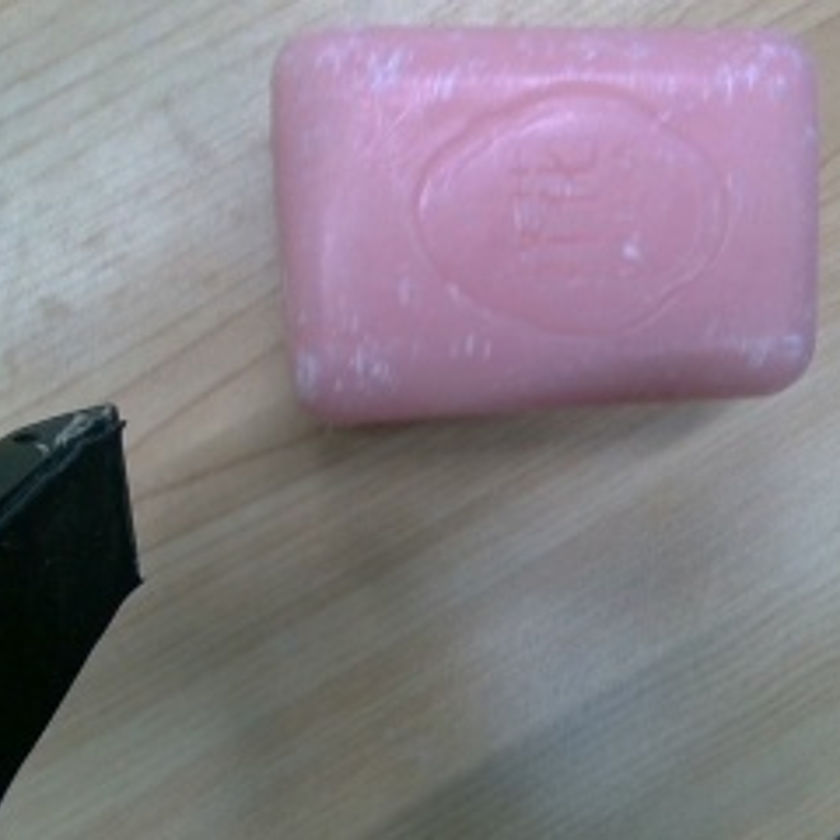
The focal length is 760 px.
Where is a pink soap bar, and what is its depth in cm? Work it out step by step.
Pixel: (544, 183)
Edge pixels: (282, 231), (817, 199)
Size in pixels = √((817 − 282)² + (231 − 199)²) = 536 px
Actual size ≈ 7.2 cm
Depth = focal length × actual size ÷ size in pixels = 760 × 7.2 ÷ 536 = 10.2 cm
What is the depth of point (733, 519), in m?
0.138
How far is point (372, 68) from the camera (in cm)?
9.3
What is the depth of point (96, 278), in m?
0.121
